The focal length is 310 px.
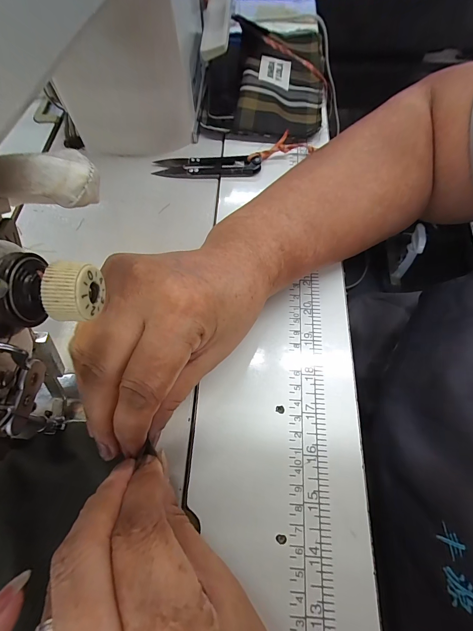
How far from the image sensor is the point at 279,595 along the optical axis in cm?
16.1

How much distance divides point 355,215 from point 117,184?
21.2cm

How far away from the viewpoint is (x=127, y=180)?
28.8cm

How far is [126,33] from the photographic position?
0.221 metres

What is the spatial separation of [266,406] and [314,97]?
333mm

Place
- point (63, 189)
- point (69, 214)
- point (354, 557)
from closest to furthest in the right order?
1. point (63, 189)
2. point (354, 557)
3. point (69, 214)

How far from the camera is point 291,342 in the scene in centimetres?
22.0

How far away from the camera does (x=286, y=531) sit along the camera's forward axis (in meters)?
0.173

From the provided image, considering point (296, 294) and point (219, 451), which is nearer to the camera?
point (219, 451)

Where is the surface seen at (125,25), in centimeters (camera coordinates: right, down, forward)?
(-7.9, -20.6, 21.7)

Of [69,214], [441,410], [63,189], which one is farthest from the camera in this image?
[69,214]

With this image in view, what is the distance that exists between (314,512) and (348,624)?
5.1 centimetres

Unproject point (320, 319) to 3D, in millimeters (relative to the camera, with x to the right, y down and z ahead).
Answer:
(63, 3, 228)

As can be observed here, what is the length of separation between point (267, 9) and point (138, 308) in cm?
53.2

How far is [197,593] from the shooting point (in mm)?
96

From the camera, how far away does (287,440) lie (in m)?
0.193

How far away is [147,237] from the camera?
278mm

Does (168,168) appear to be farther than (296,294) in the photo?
Yes

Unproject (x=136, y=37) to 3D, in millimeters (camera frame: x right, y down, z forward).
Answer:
(-74, -204, 224)

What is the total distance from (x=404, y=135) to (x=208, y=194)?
0.163 m

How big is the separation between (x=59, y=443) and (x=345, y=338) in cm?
20.0

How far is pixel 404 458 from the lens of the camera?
219 millimetres

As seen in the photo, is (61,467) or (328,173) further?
(328,173)
